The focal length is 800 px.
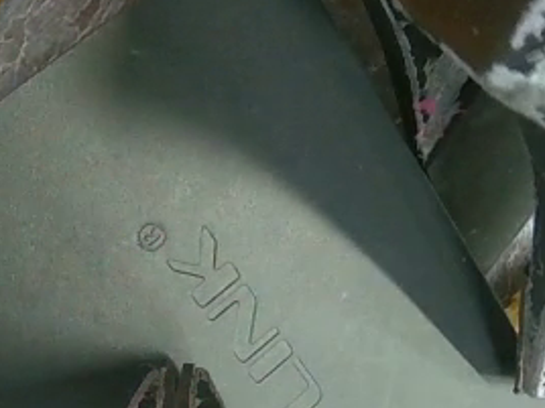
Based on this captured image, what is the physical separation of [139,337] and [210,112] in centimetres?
4.4

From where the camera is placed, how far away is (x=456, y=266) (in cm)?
17.4

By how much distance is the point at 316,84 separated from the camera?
0.158 metres

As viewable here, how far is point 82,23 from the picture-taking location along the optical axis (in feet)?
0.539

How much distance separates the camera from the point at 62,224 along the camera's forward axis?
0.140 metres

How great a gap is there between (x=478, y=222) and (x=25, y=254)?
0.324 ft

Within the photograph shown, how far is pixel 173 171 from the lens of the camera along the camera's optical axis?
148 mm

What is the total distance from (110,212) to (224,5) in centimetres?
4.3

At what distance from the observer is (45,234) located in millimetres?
139

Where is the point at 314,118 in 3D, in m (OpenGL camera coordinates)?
(0.008, 0.016, -0.159)

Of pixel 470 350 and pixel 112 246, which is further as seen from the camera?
pixel 470 350

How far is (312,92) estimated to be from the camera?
15.8cm

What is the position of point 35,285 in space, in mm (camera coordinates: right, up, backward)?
(-42, -14, -138)

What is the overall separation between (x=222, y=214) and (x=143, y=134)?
2.1 centimetres

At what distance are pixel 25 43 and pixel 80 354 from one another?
0.064 meters

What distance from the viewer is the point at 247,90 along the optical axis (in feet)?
0.502

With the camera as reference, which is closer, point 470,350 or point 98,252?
point 98,252

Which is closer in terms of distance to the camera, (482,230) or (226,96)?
(226,96)

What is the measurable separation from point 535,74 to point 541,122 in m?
0.013

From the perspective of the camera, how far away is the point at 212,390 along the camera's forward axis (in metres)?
0.132

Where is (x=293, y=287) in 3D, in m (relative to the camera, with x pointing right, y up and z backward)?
(0.004, -0.017, -0.159)
